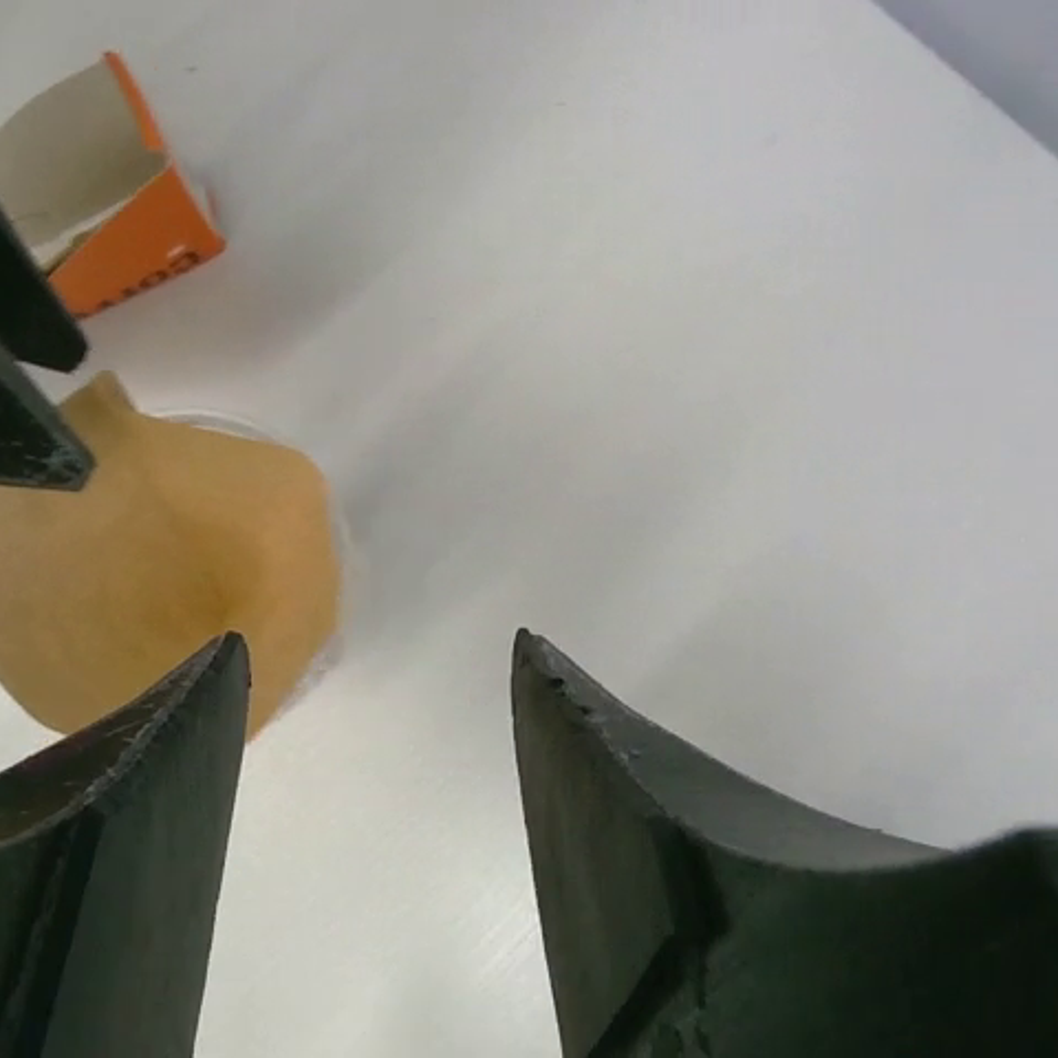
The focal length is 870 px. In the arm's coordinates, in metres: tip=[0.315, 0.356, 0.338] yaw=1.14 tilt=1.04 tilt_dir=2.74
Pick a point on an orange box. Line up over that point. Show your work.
Orange box: pixel (80, 170)
Going straight down, the gripper lands at: (409, 670)
Gap right in the image ≈ -0.167 m
Gap up in the image ≈ 0.248 m
Image right, in the arm's axes = (cos(yaw), sin(yaw)) = (cos(1.14), sin(1.14)) = (0.418, 0.909)
Image up, in the arm's axes = (-sin(yaw), cos(yaw)) = (-0.909, 0.418)
Move = gap right * image right + gap up * image up = -0.167 * (0.418, 0.909) + 0.248 * (-0.909, 0.418) = (-0.295, -0.048) m
New position = tip + move = (0.315, 0.356) + (-0.295, -0.048) = (0.020, 0.308) m
Length of the move = sqrt((-0.295)^2 + (-0.048)^2) = 0.299 m
Lined up before the move (within 0.02 m)? 0.299 >= 0.02, so no
